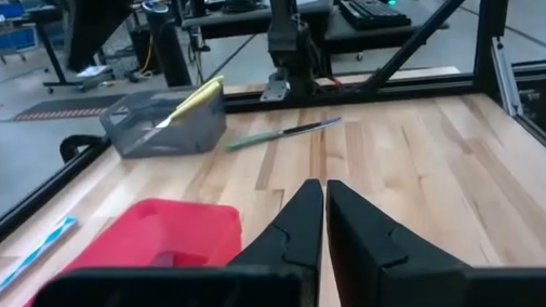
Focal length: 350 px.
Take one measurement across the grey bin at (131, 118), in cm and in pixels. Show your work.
Real size ≈ 20.8 cm
Edges: (103, 127), (225, 117)
Size in pixels = √((225 - 103)² + (127 - 117)²) = 122 px
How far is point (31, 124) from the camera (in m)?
3.453
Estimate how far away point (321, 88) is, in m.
0.748
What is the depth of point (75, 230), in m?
0.448
